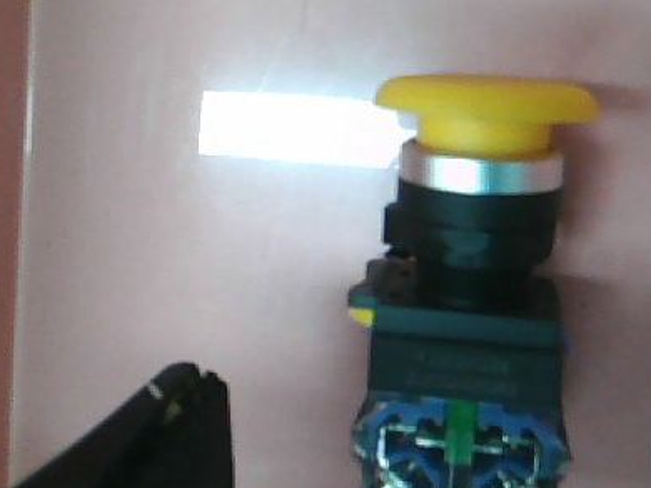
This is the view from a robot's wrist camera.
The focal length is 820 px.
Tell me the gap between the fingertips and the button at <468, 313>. 2 centimeters
